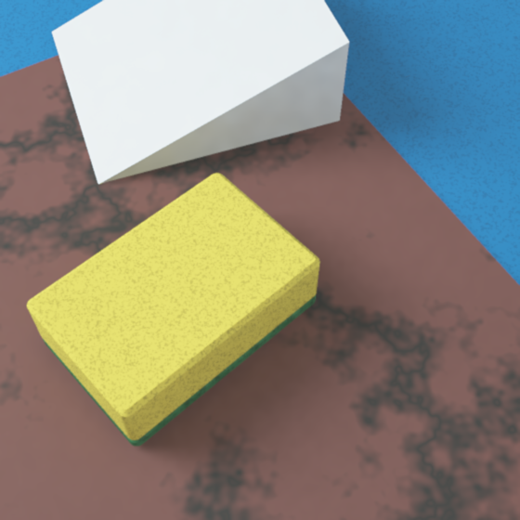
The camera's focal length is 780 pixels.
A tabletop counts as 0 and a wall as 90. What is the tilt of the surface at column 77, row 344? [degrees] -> 0
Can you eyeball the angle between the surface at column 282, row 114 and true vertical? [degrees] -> 0
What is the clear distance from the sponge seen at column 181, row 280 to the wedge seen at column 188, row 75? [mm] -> 39
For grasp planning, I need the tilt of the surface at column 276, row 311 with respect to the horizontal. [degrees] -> 90
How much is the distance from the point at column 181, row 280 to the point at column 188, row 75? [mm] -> 132
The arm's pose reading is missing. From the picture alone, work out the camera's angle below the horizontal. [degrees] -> 56
